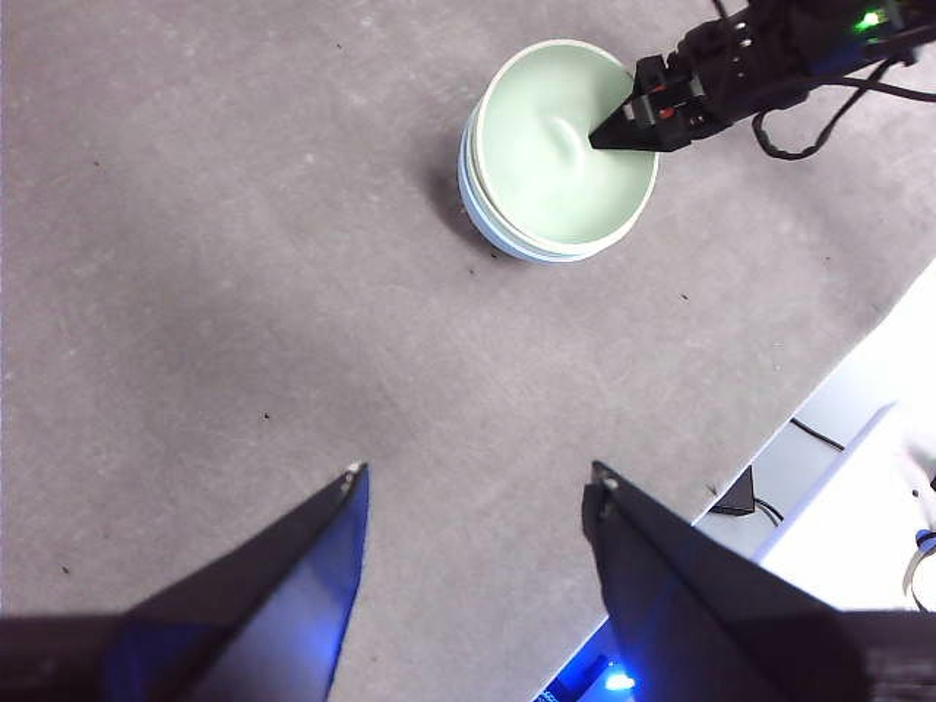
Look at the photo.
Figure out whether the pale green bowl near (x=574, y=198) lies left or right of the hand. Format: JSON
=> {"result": "right"}
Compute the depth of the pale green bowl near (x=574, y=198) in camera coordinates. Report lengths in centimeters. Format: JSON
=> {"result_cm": 52.5}
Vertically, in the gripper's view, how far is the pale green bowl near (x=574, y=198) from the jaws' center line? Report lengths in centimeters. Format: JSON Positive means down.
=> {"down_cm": -0.2}
